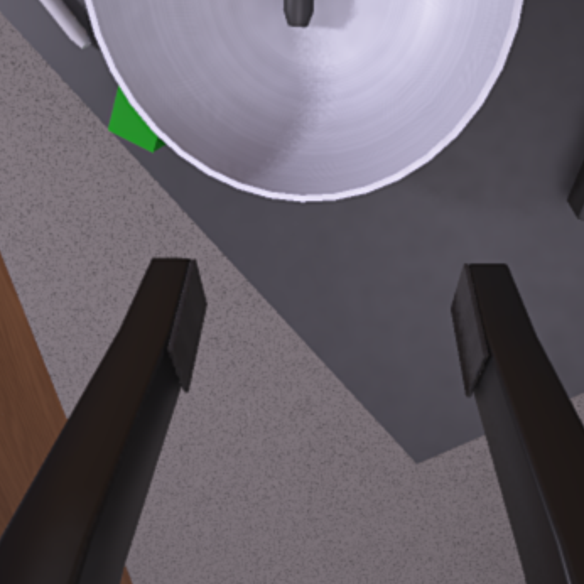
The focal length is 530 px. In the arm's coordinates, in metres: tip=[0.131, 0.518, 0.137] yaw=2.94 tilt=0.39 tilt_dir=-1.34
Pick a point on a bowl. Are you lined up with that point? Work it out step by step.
Bowl: at (372, 27)
Where the gripper would land: (383, 132)
Gap right in the image ≈ -0.010 m
Gap up in the image ≈ 0.046 m
Image right, in the arm's axes = (cos(yaw), sin(yaw)) = (cos(2.94), sin(2.94)) = (-0.980, 0.200)
Image up, in the arm's axes = (-sin(yaw), cos(yaw)) = (-0.200, -0.980)
Move = gap right × image right + gap up × image up = -0.010 × (-0.980, 0.200) + 0.046 × (-0.200, -0.980) = (0.001, -0.047) m
New position = tip + move = (0.131, 0.518) + (0.001, -0.047) = (0.132, 0.471) m
Length of the move = √(0.001² + (-0.047)²) = 0.047 m
Lined up (within 0.02 m)? 0.047 ≥ 0.02, so no
